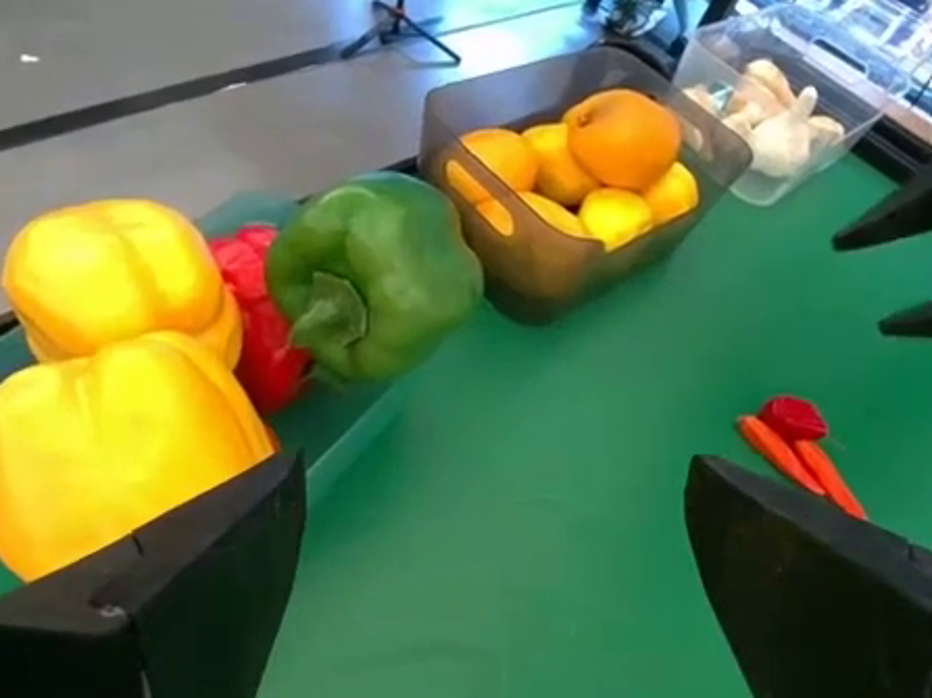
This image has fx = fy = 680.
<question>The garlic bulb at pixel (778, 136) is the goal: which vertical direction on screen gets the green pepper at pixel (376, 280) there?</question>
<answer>up</answer>
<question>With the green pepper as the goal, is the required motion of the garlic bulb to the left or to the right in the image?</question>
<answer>left</answer>
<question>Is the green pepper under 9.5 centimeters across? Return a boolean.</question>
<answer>true</answer>
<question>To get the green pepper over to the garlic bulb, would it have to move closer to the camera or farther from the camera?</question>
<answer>farther</answer>
